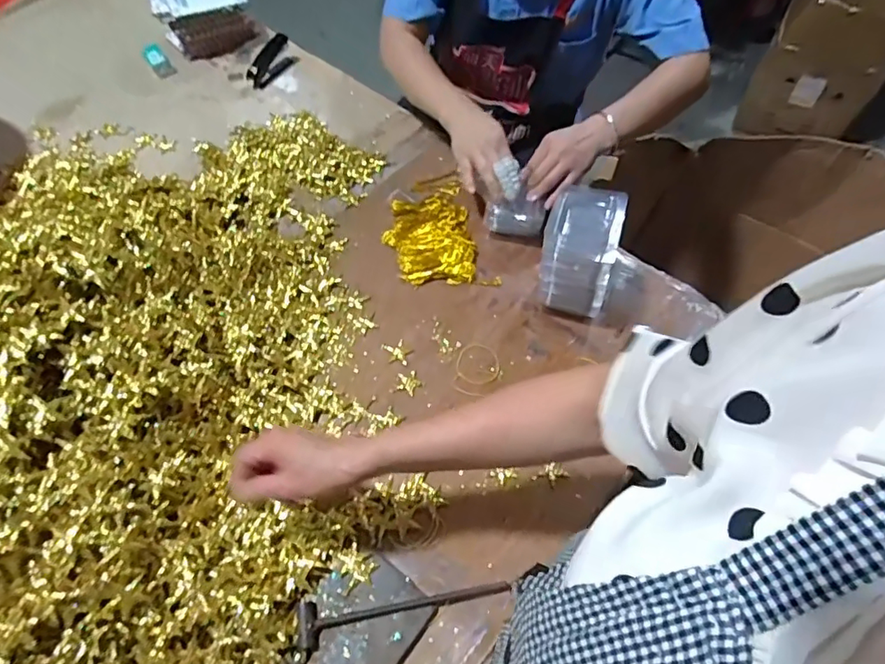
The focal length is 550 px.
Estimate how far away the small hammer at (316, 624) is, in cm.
52.2
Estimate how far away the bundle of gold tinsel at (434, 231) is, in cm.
77.8
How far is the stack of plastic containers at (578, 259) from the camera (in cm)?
67.8
